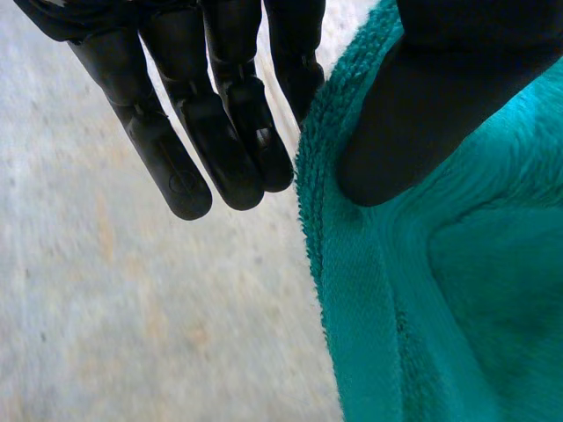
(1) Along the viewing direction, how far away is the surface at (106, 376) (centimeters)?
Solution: 44.8 centimeters.
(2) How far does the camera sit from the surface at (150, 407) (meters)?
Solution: 0.447 meters.
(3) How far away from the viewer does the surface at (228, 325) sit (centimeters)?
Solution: 49.3 centimeters.
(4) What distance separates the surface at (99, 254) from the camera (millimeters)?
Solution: 490 millimeters.
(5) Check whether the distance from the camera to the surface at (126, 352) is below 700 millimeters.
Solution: Yes.
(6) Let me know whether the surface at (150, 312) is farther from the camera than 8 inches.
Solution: Yes.
